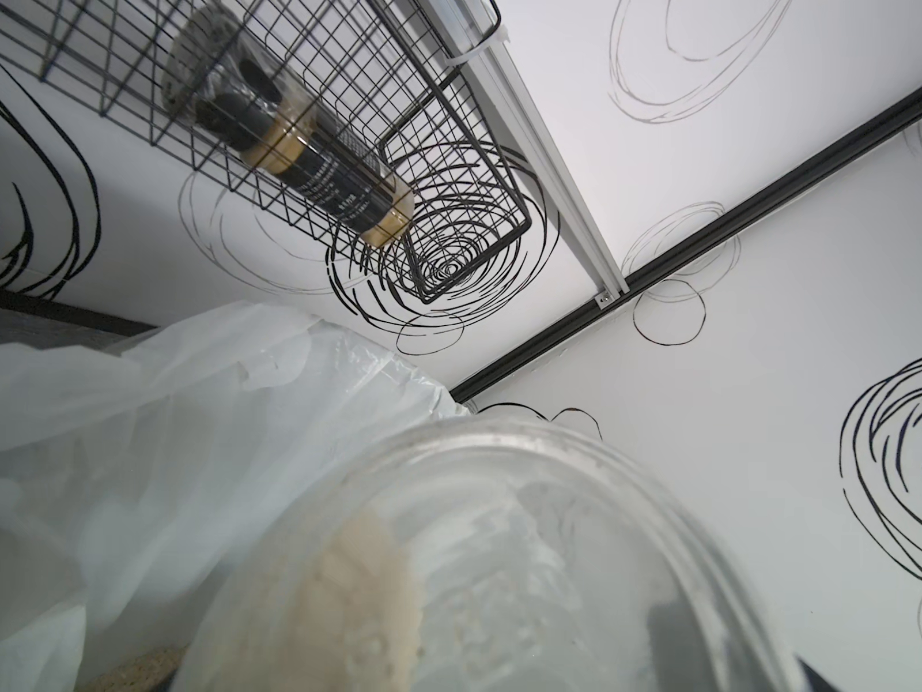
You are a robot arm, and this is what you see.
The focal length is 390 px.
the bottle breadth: 1.5 inches
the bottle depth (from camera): 5.4 inches
